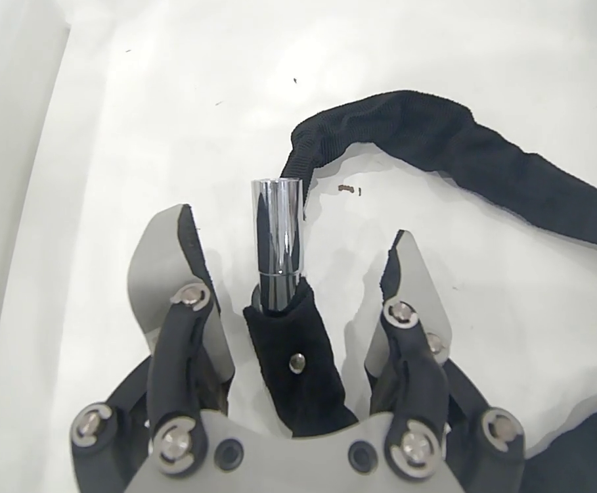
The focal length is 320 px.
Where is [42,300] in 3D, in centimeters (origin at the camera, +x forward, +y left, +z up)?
(14.6, 12.2, -2.6)

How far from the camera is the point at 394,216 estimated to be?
0.513ft

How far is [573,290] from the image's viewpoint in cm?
14.3

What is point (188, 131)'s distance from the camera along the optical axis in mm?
174

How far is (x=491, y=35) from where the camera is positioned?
0.19 metres

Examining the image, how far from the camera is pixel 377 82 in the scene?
0.18 meters

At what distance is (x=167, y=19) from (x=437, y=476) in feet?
0.89

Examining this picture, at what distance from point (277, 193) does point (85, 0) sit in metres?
0.24

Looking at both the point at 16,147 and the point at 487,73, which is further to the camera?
the point at 487,73

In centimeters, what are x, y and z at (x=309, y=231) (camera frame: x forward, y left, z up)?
(15.5, -0.5, 0.7)

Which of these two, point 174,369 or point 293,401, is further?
point 293,401

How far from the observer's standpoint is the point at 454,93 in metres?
0.18

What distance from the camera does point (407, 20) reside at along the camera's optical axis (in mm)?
199

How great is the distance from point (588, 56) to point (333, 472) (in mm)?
279

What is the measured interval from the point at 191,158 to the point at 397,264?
122mm

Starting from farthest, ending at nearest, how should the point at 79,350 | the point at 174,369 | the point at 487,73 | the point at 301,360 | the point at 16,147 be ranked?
1. the point at 487,73
2. the point at 16,147
3. the point at 79,350
4. the point at 301,360
5. the point at 174,369

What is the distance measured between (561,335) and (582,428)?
0.124ft

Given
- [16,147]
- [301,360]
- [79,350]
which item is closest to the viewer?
[301,360]

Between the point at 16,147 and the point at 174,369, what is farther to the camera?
the point at 16,147

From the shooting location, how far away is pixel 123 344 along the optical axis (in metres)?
0.14

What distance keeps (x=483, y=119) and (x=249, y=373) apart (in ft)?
0.60

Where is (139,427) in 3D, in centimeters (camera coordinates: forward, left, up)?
(7.3, 3.7, -4.2)

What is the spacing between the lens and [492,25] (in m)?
0.20
